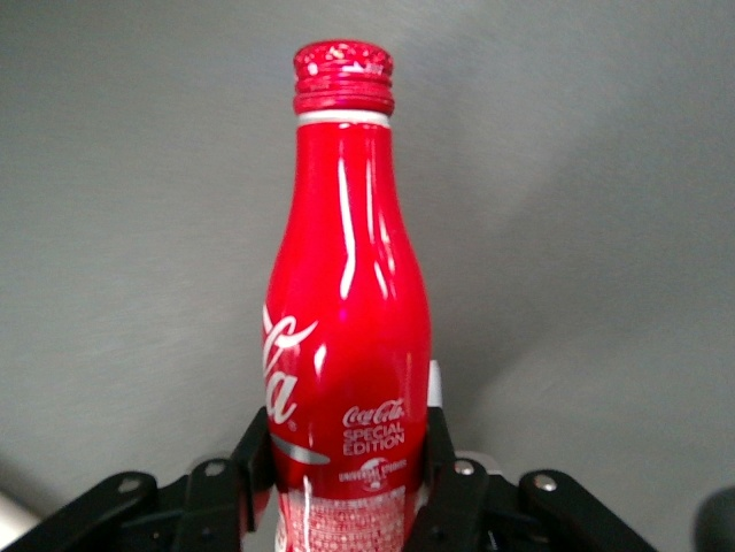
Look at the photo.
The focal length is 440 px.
Estimate depth: the spot at column 562, row 423. Measure in millimetres.

about 188 millimetres

Can you tell me whether the spot at column 254, row 451 or the spot at column 709, row 420 is closer to the camera?

the spot at column 254, row 451

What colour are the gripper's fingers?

Black

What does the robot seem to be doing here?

It seems to be gripping or about to grip an object between its two black fingers.

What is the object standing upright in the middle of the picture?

It is a Coca-Cola special edition bottle with a screw cap.

What distance is the bottle @ column 345, row 312 from the camera at (millimetres)?

about 106 millimetres

What is the depth value of the spot at column 70, row 138 (millimetres)?

about 173 millimetres

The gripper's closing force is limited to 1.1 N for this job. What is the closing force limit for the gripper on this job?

The closing force limit is 1.1 N.

